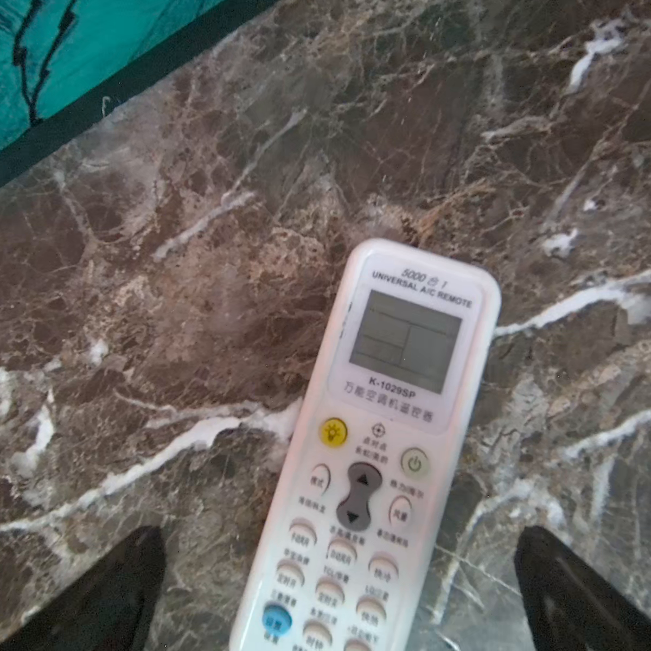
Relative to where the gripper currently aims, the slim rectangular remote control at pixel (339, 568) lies 0.1 in to the right and 0.7 in down.
